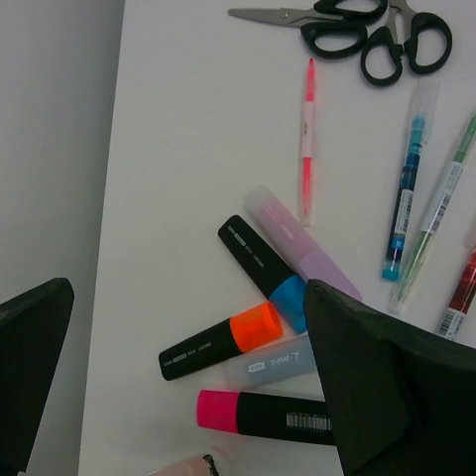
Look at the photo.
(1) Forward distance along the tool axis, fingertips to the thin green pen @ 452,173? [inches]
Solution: 4 inches
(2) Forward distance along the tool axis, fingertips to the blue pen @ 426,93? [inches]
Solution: 7 inches
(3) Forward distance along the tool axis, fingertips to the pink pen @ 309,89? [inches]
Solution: 8 inches
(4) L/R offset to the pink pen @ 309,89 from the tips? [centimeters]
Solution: right by 9 centimeters
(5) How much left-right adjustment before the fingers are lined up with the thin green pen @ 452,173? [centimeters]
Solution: right by 17 centimeters
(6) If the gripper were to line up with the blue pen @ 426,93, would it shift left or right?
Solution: right
